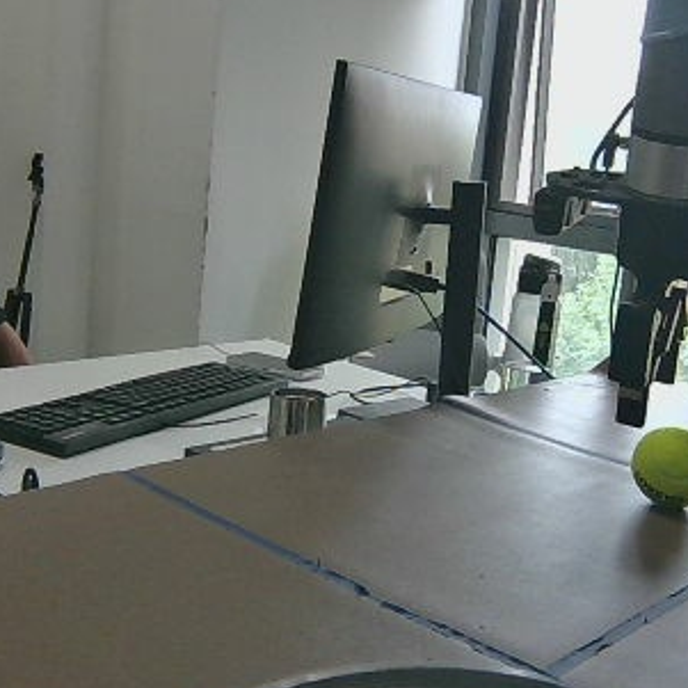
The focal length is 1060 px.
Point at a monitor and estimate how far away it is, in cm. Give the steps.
Position in the image: (398, 133)
Edges: (367, 348), (409, 77)
Span in pixels = sqrt((409 - 367)**2 + (348 - 77)**2) = 274 px
Real span ~ 31.4 cm
Depth = focal length * real span / span in pixels = 1060 * 31.4 / 274 = 121.5 cm
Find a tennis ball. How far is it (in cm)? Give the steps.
Position in the image: (673, 465)
Edges: (673, 428), (673, 508)
Span in pixels = 508 - 428 = 80 px
Real span ~ 6.5 cm
Depth = focal length * real span / span in pixels = 1060 * 6.5 / 80 = 86.1 cm
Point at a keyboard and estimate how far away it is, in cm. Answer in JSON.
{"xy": [62, 426], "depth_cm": 121.8}
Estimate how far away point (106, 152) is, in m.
2.635
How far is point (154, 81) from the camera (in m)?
2.515
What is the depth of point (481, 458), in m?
0.971
